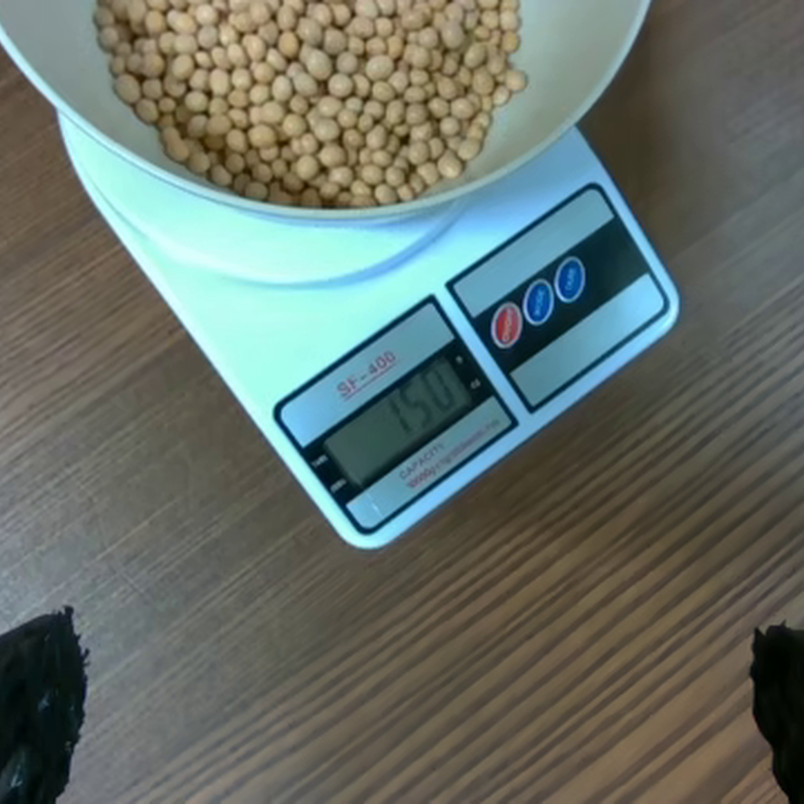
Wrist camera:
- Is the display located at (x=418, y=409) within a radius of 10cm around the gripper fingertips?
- Nope.
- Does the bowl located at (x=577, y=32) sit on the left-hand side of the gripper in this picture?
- Nope.
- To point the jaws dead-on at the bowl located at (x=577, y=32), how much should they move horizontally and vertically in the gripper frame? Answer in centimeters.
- 4.2cm right, 7.7cm up.
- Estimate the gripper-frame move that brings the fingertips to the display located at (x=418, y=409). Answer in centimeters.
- 0.6cm left, 4.1cm down, 15.6cm forward.
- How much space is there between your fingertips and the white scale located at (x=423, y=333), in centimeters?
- 16.5cm.
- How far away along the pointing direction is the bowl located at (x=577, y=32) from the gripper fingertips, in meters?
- 0.166m.
